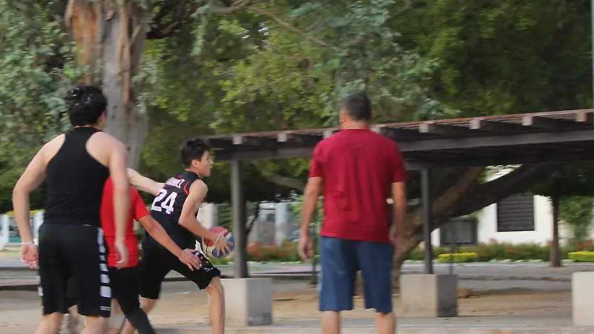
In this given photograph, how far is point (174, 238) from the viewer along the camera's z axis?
11.5m

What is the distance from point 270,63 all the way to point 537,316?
714 centimetres

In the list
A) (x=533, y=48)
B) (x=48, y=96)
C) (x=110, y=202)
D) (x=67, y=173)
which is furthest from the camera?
(x=533, y=48)

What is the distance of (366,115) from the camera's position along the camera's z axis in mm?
9328

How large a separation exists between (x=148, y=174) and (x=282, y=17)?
13.6 metres

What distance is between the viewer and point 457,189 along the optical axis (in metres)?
31.5

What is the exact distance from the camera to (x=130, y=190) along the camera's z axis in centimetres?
919

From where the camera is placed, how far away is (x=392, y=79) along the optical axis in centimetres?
2083

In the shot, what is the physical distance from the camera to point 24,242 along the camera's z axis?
789 cm

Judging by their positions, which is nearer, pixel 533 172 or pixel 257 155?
pixel 257 155

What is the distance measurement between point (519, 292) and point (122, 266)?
2510 centimetres

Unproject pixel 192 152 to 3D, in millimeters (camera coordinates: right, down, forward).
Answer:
(-875, -126, 11711)

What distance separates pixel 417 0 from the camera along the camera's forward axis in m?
26.4

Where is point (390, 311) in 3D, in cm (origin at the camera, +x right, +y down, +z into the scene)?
(62, 96, 933)

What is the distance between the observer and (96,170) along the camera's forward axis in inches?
326

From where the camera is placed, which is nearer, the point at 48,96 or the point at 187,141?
the point at 187,141

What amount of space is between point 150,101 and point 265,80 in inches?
273

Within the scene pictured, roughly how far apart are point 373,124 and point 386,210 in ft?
50.4

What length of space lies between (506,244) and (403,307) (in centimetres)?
4586

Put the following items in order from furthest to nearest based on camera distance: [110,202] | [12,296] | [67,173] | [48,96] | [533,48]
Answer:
[12,296]
[533,48]
[48,96]
[110,202]
[67,173]

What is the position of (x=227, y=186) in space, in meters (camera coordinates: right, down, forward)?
(-1.89, 0.53, 37.87)

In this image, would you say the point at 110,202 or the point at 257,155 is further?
the point at 257,155

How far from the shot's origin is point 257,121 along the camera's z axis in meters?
31.1
